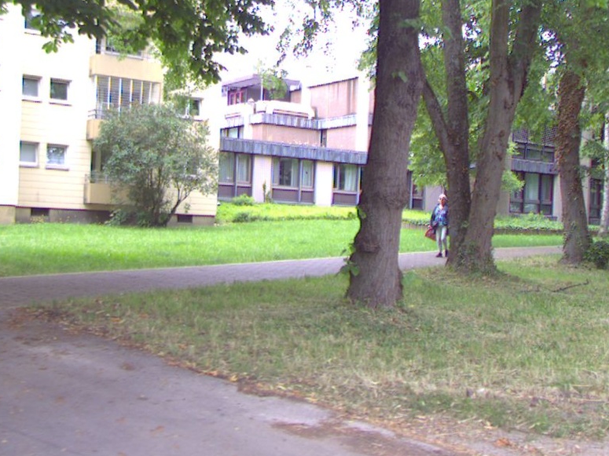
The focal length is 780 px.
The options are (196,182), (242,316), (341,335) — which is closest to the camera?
(341,335)

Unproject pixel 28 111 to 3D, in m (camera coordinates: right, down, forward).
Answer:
(-11.06, -4.51, 30.12)

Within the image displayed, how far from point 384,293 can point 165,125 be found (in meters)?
20.3

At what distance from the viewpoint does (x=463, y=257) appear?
1590cm

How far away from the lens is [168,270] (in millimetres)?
14494

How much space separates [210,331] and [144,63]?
85.8 ft

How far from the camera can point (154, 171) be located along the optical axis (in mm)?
29974

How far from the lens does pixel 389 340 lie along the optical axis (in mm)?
7871

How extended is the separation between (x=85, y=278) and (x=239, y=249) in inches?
326

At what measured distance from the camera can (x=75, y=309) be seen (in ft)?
29.2

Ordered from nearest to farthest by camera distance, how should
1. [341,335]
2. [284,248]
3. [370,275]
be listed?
[341,335]
[370,275]
[284,248]

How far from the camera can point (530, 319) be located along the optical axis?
10598 millimetres

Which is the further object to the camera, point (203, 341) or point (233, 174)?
point (233, 174)

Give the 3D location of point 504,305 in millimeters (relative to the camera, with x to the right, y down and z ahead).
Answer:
(2910, 1105, 12007)

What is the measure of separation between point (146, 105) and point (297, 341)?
77.5ft

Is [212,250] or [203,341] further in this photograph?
[212,250]

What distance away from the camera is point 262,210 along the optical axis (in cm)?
3831

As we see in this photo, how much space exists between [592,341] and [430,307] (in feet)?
9.34

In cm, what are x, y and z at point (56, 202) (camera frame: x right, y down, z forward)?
(-1014, -101, 3089)

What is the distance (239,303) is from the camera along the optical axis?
10165 mm

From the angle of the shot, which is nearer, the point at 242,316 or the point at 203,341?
the point at 203,341

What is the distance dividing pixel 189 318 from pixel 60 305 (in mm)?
1747

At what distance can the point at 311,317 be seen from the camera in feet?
29.4
